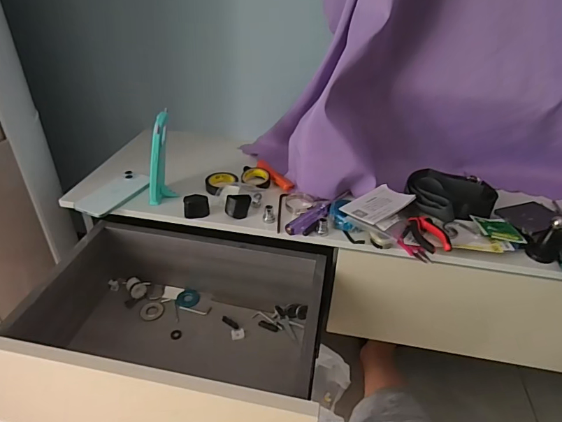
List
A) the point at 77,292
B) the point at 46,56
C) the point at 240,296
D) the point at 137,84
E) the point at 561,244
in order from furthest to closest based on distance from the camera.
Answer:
the point at 137,84
the point at 46,56
the point at 240,296
the point at 77,292
the point at 561,244

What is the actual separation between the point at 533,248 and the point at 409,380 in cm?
41.6

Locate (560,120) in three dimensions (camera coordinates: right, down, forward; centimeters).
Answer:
(51.6, -16.7, 71.7)

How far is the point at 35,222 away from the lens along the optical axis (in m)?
0.76

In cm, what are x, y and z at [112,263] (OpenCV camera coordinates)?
(-33.9, 10.4, 78.1)

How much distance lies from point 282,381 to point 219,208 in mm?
313

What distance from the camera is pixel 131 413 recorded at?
639 millimetres

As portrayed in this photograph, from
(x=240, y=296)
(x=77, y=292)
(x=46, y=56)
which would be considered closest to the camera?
(x=77, y=292)

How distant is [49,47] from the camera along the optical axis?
0.87 metres

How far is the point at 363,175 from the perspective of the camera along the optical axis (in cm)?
71.9

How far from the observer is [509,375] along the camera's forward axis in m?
0.94

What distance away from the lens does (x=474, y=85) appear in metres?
0.71

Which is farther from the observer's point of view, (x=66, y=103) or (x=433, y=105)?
(x=66, y=103)

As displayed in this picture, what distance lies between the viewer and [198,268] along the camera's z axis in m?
0.79

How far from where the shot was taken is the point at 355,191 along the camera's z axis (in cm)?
75.1

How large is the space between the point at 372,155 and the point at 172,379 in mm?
536

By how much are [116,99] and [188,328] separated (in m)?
0.60

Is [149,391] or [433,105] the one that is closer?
[149,391]

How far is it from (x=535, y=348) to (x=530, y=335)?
2.6cm

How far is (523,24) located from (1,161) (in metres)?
0.91

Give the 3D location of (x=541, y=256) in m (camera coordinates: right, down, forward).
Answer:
(0.422, 0.074, 0.630)

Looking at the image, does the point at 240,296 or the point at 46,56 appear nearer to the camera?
the point at 240,296

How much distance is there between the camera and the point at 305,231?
25.89 inches
